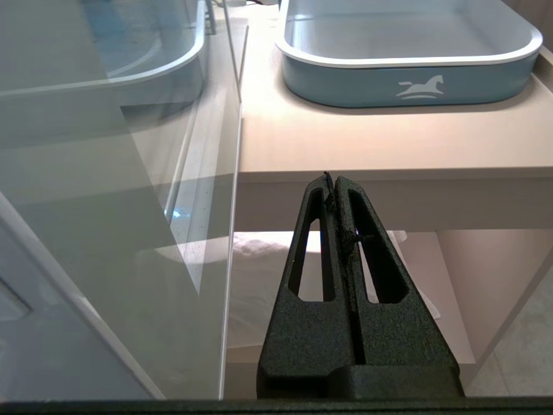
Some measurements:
Determine whether the surface at (280, 180) is positioned farther from the camera than the surface at (367, 104). Yes or no? No.
How much farther off is the surface at (522, 233) than the surface at (302, 149)? Approximately 12.9 centimetres.
Where along the depth axis is the surface at (338, 21), counting from the camera? Approximately 68.4 centimetres.
Would you say the surface at (348, 154) lies more than 70 centimetres from where the camera is? Yes or no? No.
Estimate the camera's range to the surface at (504, 268). Approximately 60.0 centimetres.
